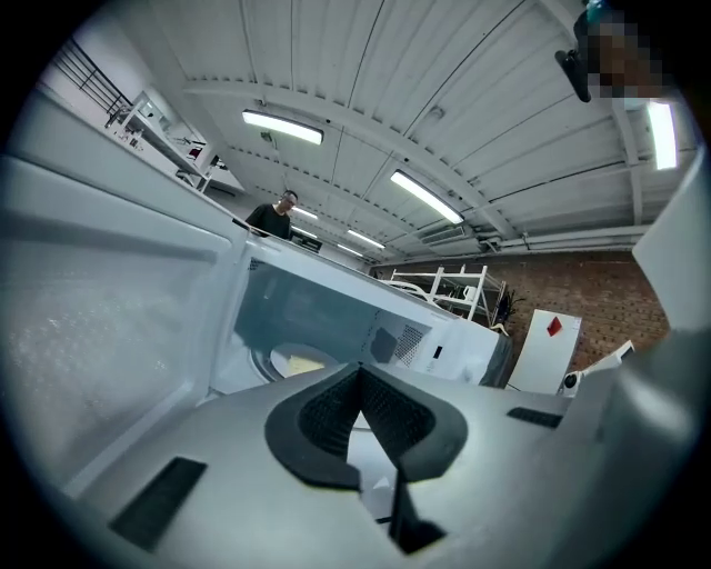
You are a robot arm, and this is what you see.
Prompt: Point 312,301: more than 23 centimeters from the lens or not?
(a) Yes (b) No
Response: a

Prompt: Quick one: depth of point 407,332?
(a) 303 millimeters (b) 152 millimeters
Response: a

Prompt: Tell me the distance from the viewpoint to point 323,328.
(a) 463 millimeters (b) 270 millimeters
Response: a

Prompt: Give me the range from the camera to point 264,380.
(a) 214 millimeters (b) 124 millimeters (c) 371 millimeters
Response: a

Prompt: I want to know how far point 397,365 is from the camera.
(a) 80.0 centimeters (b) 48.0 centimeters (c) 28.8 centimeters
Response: c

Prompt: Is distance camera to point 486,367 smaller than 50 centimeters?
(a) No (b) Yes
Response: b

